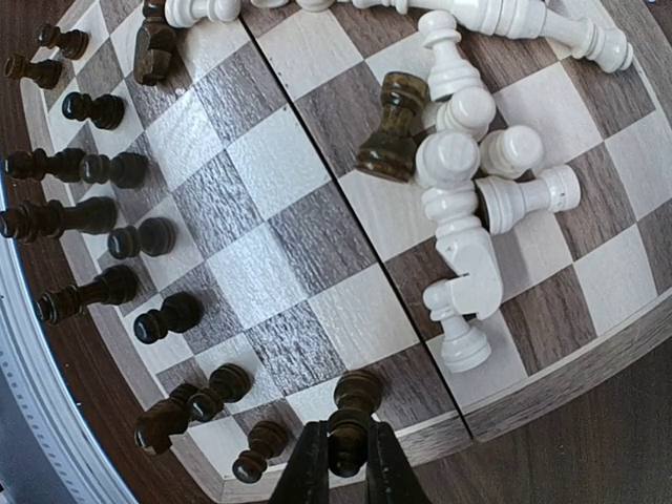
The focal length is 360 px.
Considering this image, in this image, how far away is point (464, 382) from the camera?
0.375 ft

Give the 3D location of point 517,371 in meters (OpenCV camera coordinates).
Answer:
(0.062, 0.043, 0.110)

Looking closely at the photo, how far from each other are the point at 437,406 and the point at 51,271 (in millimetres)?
246

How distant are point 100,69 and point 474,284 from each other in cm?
18.2

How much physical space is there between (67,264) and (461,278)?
22.6 cm

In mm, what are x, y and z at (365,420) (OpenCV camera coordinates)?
(7, 48, 92)

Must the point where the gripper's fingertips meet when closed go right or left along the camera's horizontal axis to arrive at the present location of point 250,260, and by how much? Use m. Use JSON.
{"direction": "left", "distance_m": 0.034}

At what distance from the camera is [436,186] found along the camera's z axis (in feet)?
0.301

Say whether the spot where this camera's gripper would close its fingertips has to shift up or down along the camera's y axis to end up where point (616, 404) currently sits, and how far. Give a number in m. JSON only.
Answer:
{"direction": "down", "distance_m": 0.021}

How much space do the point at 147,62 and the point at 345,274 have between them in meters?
0.109

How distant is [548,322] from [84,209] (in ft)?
0.599

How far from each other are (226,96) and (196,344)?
0.324 ft

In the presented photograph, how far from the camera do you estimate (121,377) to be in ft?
0.605

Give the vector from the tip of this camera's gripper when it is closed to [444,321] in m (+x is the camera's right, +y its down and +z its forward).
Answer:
(0.030, -0.033, 0.011)

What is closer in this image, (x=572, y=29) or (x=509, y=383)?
(x=572, y=29)

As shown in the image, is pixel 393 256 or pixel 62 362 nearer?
pixel 393 256

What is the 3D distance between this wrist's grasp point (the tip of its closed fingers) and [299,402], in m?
0.042

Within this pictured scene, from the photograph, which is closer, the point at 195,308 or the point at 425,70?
the point at 425,70

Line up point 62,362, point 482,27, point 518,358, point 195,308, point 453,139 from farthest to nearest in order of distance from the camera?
point 62,362
point 195,308
point 518,358
point 482,27
point 453,139

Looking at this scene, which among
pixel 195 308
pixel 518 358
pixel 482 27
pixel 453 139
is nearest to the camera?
pixel 453 139

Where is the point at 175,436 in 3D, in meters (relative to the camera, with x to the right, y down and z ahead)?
(-0.083, 0.094, 0.150)

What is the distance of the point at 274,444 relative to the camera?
12.6cm

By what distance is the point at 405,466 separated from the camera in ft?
0.223

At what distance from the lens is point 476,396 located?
0.375ft

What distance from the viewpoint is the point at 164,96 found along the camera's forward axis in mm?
123

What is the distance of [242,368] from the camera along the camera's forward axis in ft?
0.435

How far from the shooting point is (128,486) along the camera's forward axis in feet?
0.685
